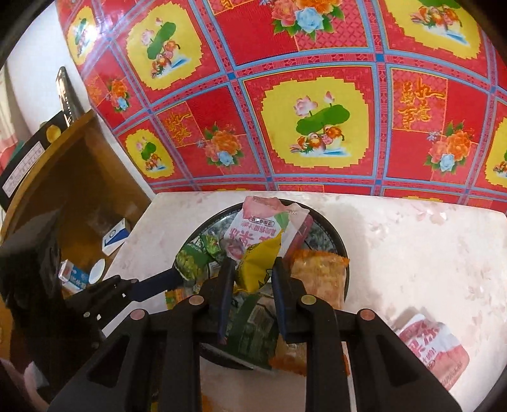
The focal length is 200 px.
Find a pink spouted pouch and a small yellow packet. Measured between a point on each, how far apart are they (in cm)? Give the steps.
Pink spouted pouch: pixel (253, 225), depth ~ 17.7 cm
Small yellow packet: pixel (258, 266), depth ~ 11.4 cm
Offset in the image plane ~ 2.1 cm
Depth offset = 17.7 - 11.4 = 6.3 cm
Straight-line distance = sqrt(offset in the image plane**2 + depth offset**2) = sqrt(2.1**2 + 6.3**2) = 6.6 cm
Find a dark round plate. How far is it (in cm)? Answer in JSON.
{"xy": [339, 244], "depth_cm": 15.6}
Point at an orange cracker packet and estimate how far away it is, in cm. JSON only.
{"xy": [317, 276], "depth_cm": 13.1}
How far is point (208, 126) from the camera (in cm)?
22.8
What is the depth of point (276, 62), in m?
0.142
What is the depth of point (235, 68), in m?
0.158
